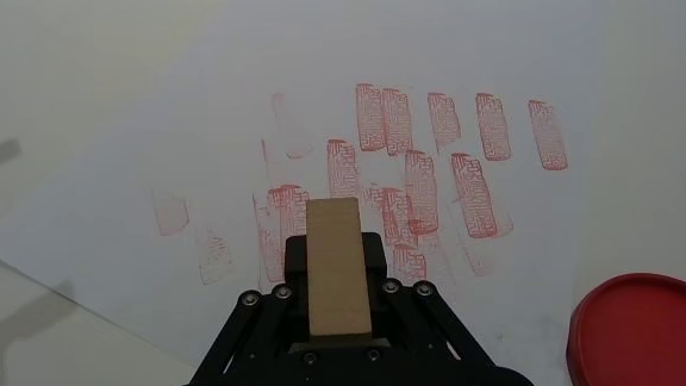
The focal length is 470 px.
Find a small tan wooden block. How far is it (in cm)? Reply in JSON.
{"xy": [340, 307], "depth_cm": 14.6}
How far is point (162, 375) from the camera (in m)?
0.151
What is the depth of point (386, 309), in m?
0.145
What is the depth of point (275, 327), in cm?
13.9
